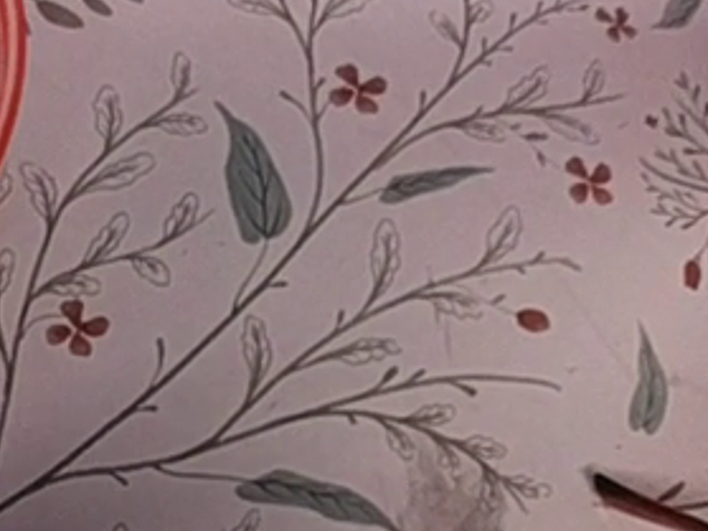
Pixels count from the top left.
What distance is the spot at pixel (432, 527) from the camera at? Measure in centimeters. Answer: About 17.6 centimeters.
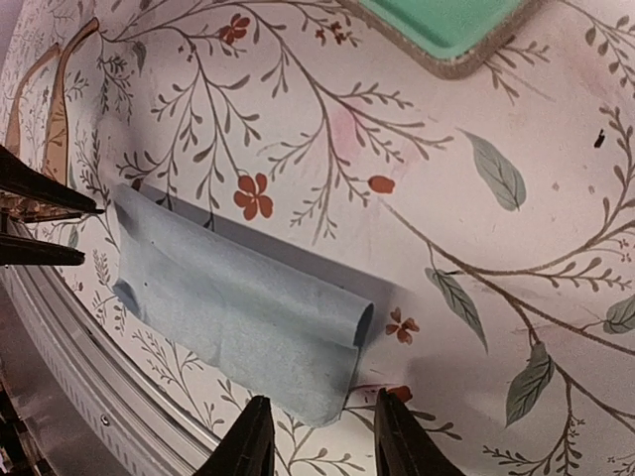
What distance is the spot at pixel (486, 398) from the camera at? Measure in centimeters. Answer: About 9.0 centimeters.
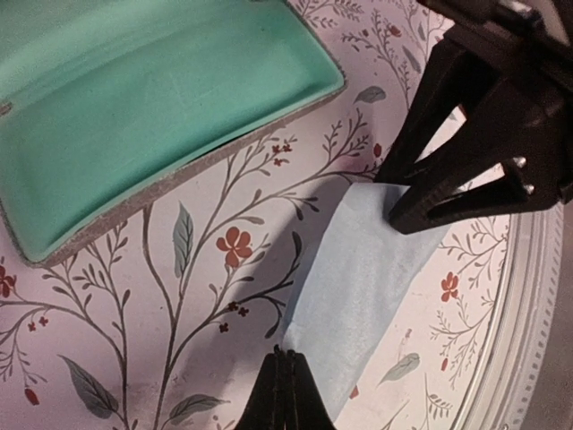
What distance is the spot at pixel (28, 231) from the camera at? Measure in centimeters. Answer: About 8.7 centimeters.
